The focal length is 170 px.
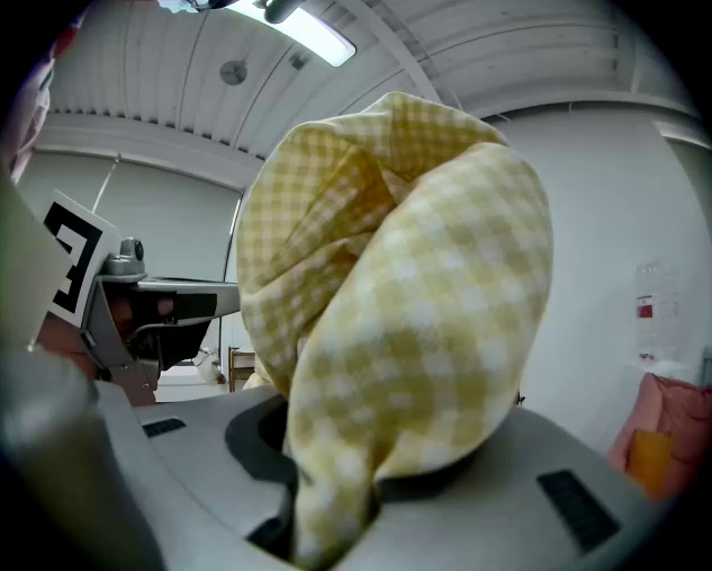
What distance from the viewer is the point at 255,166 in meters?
1.53

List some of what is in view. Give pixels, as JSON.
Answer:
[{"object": "cloth", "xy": [402, 323]}]

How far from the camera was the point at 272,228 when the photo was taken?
0.285ft

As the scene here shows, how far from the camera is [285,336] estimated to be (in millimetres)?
77

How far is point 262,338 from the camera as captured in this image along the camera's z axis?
77 mm

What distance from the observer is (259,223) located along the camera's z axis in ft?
0.28

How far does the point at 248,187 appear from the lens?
1598 mm
